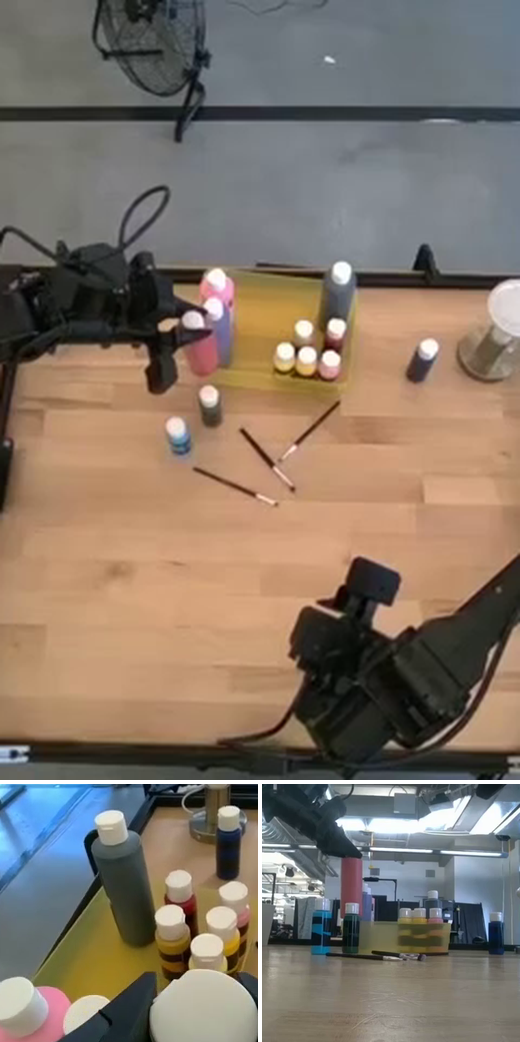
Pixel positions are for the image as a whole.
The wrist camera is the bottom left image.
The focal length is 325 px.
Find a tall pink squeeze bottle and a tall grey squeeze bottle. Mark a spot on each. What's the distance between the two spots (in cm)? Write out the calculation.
Tall pink squeeze bottle: at (23, 1016), depth ~ 17.3 cm
Tall grey squeeze bottle: at (124, 874), depth ~ 31.8 cm
Gap across the image ~ 10.7 cm
Depth gap = 31.8 - 17.3 = 14.5 cm
Straight-line distance = sqrt(gap across the image**2 + depth gap**2) = sqrt(10.7**2 + 14.5**2) = 18.0 cm
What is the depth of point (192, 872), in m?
0.488
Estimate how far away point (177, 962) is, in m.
0.317
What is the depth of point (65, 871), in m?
1.943
